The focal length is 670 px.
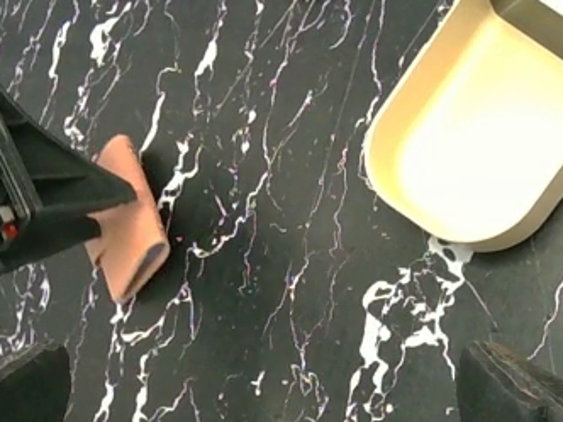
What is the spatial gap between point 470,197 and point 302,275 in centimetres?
11.6

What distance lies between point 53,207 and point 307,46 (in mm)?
199

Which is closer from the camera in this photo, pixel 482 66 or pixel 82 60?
pixel 482 66

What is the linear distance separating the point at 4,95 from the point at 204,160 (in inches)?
5.54

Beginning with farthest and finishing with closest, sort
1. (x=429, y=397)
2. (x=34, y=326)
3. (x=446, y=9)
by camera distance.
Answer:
(x=34, y=326)
(x=446, y=9)
(x=429, y=397)

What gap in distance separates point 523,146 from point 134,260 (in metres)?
0.266

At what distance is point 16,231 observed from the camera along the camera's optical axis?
15.94 inches

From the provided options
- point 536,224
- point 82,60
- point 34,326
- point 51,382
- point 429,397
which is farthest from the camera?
point 82,60

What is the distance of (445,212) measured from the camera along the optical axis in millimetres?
381

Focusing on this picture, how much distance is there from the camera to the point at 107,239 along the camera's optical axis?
1.621ft

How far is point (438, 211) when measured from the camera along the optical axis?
0.382 meters

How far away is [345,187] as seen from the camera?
1.393 feet

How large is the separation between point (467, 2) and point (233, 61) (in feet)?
0.613

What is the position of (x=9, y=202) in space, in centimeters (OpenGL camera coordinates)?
(-16.2, 0.5, -40.4)

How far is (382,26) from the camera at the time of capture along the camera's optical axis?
43.8 cm

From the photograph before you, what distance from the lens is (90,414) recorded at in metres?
0.494

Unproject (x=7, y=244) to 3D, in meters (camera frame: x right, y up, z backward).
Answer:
(-0.171, -0.022, -0.421)

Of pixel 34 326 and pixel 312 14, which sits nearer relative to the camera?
pixel 312 14

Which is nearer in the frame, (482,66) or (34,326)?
(482,66)

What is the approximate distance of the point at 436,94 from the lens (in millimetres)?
392

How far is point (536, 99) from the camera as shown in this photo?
368 mm

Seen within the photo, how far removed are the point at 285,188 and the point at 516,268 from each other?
0.161m

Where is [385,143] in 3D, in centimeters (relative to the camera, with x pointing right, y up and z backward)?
(5.9, 3.8, -38.2)
